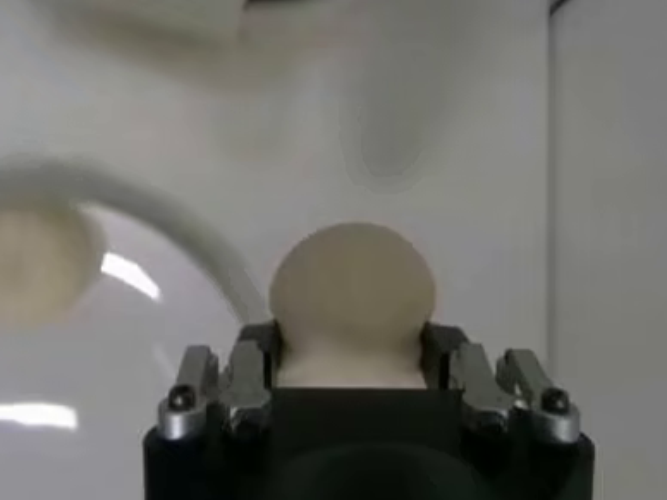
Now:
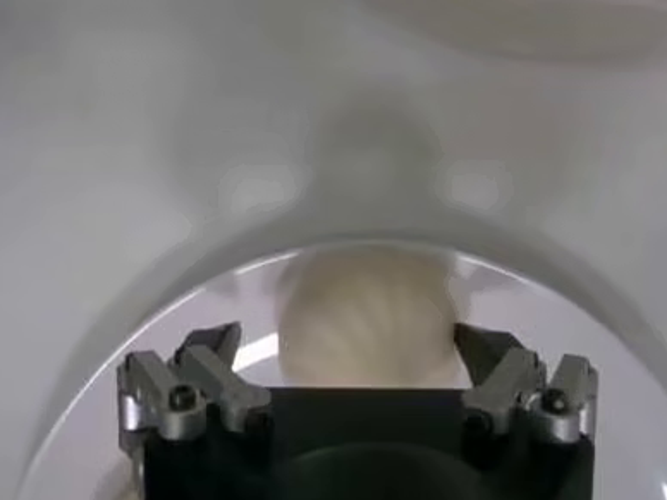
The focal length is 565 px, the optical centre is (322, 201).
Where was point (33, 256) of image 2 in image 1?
out of view
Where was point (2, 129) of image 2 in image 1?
out of view
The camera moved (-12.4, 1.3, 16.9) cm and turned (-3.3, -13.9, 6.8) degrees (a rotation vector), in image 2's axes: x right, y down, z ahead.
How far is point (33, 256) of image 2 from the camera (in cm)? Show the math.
Match in image 1: out of view, so can't triangulate
Depth by eye ≈ 27.1 cm
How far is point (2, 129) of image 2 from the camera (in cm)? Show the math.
Match in image 1: out of view, so can't triangulate
Depth by eye ≈ 28.1 cm
